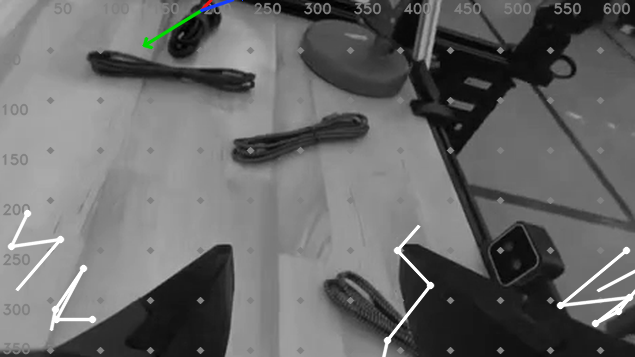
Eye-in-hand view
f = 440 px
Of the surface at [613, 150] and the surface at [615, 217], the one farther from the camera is the surface at [613, 150].
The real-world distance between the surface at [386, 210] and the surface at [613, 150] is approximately 3140 mm.
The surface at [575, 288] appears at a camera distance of 1863 mm.
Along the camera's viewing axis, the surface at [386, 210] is 424 mm out.
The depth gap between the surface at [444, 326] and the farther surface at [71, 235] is 205 mm.
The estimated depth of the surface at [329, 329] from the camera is 312 mm.
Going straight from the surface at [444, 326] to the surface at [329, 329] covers 240 mm.
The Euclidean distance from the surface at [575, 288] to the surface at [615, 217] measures 751 mm.
